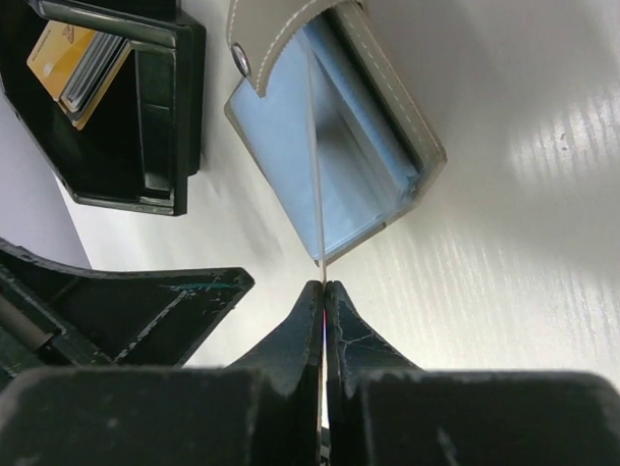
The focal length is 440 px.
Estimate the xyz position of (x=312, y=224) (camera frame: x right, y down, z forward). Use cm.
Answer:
(0.1, -0.3, 17.6)

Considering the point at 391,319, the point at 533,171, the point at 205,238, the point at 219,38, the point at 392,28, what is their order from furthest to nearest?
the point at 205,238 → the point at 219,38 → the point at 391,319 → the point at 392,28 → the point at 533,171

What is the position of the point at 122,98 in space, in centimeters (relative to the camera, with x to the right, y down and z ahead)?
(-13.0, -9.4, 31.3)

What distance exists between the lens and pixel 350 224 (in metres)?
0.164

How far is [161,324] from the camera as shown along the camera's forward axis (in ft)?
0.723

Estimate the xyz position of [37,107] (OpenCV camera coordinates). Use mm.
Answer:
(-203, -93, 335)

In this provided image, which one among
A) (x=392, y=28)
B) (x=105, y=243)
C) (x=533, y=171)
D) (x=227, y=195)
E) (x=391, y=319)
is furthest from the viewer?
(x=105, y=243)

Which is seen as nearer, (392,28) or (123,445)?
(123,445)

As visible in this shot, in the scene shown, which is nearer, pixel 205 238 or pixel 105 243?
pixel 205 238

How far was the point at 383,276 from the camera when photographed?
0.205m

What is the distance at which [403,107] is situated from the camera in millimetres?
140

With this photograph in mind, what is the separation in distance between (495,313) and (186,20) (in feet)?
0.728

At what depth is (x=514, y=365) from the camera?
0.538 ft

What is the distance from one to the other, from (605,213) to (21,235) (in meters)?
0.750

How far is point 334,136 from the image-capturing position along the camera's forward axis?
6.14 inches

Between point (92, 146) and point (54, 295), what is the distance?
0.505ft

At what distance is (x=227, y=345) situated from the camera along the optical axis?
1.234 ft

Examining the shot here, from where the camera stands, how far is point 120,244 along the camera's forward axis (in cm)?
53.0

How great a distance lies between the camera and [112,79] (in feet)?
1.013

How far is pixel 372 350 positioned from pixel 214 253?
268 millimetres

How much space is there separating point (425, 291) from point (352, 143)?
0.245 ft

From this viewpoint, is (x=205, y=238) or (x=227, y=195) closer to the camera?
(x=227, y=195)

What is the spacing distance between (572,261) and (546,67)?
6.0cm
